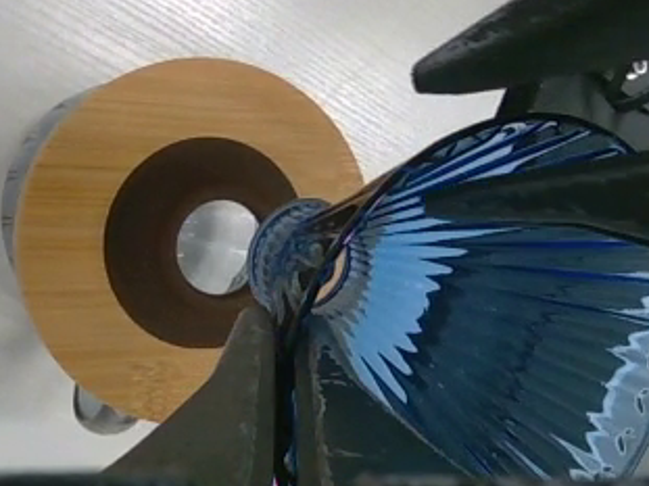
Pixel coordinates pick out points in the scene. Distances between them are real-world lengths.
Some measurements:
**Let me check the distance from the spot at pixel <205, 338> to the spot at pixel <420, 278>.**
roughly 4.0 in

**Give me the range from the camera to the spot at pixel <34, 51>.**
roughly 13.1 in

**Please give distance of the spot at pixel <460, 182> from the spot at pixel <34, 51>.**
roughly 9.5 in

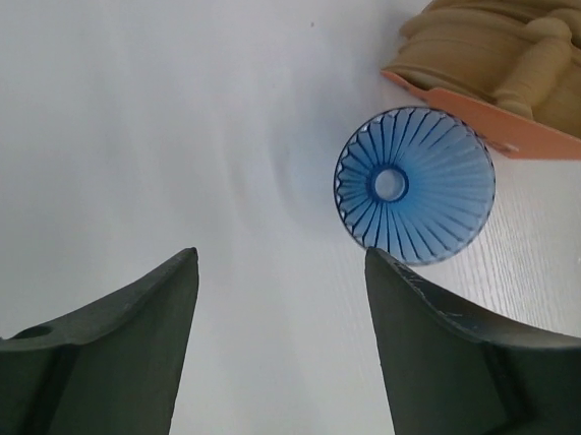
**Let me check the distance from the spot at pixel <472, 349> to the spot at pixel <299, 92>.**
roughly 10.7 in

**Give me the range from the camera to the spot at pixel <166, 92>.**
roughly 12.3 in

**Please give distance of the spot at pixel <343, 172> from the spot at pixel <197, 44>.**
roughly 6.6 in

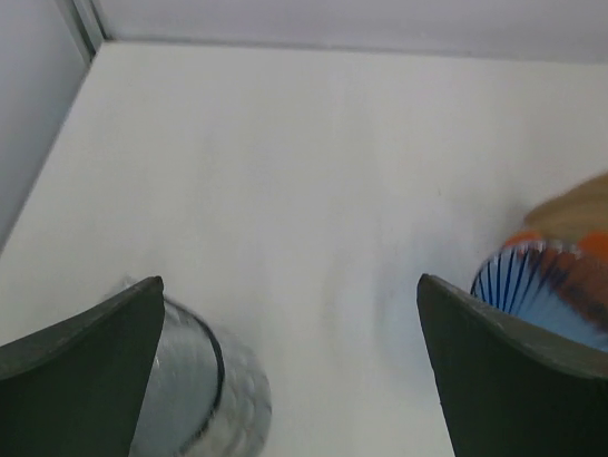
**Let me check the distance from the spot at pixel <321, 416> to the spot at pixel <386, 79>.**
roughly 12.4 in

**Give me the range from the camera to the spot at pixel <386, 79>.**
roughly 16.8 in

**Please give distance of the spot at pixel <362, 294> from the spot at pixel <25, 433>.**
roughly 10.0 in

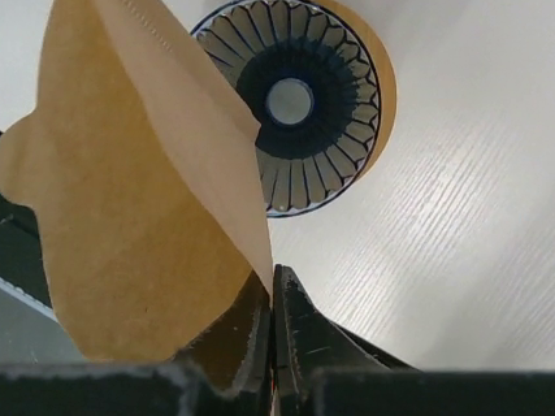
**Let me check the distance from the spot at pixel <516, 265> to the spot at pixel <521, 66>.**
roughly 6.1 in

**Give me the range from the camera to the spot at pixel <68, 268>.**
roughly 5.5 in

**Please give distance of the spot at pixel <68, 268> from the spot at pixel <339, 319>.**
roughly 13.1 in

